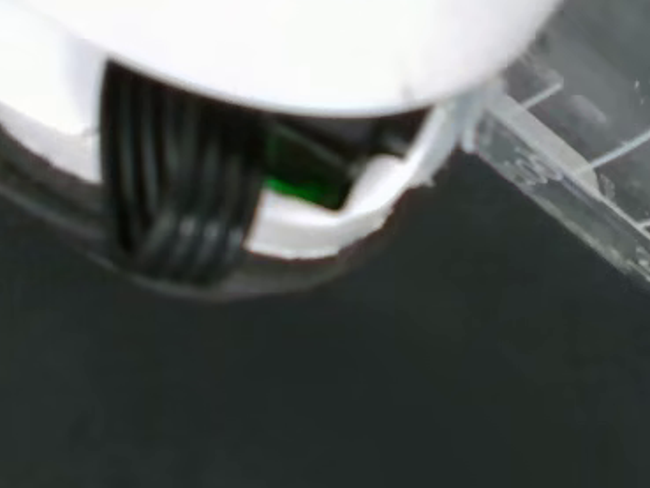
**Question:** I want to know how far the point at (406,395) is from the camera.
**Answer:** 0.258 m

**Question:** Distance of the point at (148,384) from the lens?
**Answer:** 0.250 m

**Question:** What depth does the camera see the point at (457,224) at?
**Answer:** 0.266 m

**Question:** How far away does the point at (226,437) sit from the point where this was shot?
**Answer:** 0.250 m

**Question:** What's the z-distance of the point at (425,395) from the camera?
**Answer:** 0.259 m

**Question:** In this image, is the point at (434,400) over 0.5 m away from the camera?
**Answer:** No

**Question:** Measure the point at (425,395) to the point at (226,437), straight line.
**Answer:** 0.049 m

